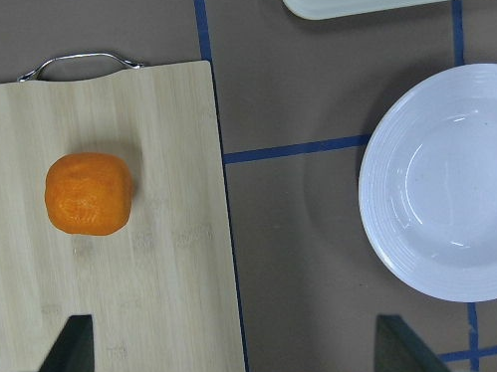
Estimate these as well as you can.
[request] Tell me: which way should the gripper move sideways to avoid the bamboo cutting board near (x=153, y=281), left or right? Return JSON.
[reply] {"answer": "right"}
[request] Horizontally in the image, is the orange near (x=89, y=185) on the left or the right of the round white plate near (x=434, y=184)? Return JSON.
[reply] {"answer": "left"}
[request] with the orange near (x=89, y=185) as reference, is the bamboo cutting board near (x=153, y=281) up or down in the image
Return JSON.
[reply] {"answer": "down"}
[request] With respect to the round white plate near (x=434, y=184), does the bamboo cutting board near (x=153, y=281) appear down or up in the frame? Return JSON.
[reply] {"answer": "down"}
